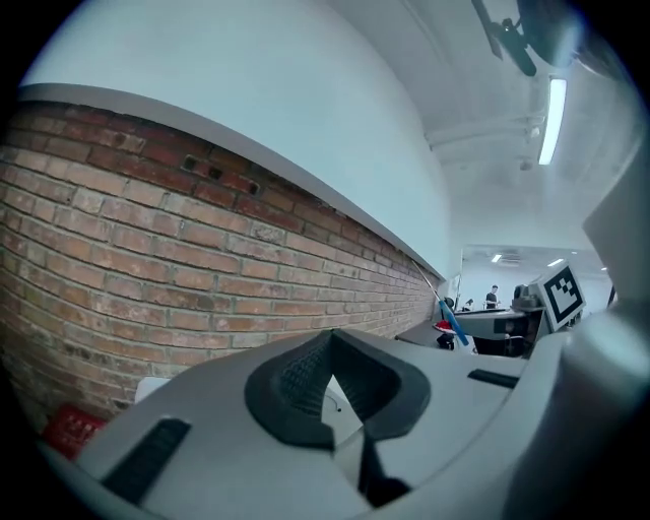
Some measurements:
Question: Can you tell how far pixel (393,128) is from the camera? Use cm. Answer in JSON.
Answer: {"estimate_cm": 72.8}

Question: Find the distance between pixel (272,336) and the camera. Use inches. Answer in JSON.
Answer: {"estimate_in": 18.9}

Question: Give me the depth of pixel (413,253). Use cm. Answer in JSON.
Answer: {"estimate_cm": 101.2}

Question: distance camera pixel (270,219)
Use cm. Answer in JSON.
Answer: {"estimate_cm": 46.0}

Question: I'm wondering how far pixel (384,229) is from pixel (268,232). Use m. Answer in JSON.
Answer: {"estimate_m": 0.511}

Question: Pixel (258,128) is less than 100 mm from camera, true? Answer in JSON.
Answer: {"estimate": false}

